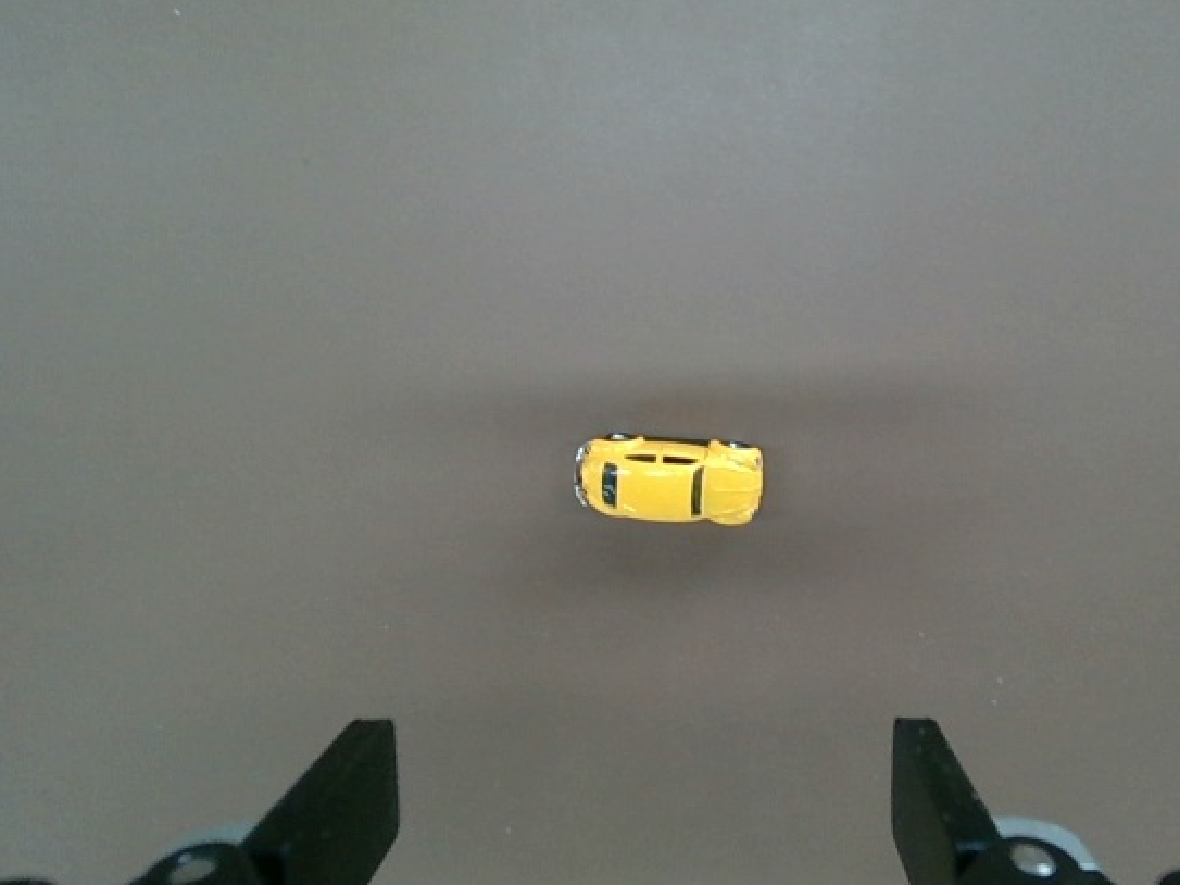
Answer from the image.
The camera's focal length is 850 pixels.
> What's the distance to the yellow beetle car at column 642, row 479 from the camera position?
47.3 cm
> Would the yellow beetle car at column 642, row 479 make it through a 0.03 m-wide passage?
no
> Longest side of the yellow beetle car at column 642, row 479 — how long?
10.7 cm
